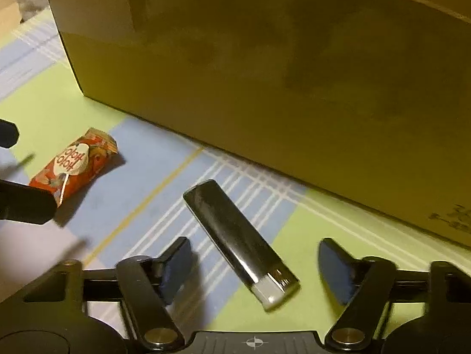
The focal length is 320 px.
If the packet @ (78, 165) had been mistakenly moved to exactly where the black lighter is, which way would it need to go back in the image, left or right? -> left
From the camera's view, which side of the black lighter faces away from the packet @ (78, 165), right or left, so a sideways reach there won't hit the packet @ (78, 165)? -> right
If this photo were rotated a quarter turn clockwise, which part would the cardboard box @ (319, 77) end up in, bottom or top? -> bottom
If you ran np.flipud on the photo, which side would the cardboard box @ (319, 77) appear on, right or left? -> right
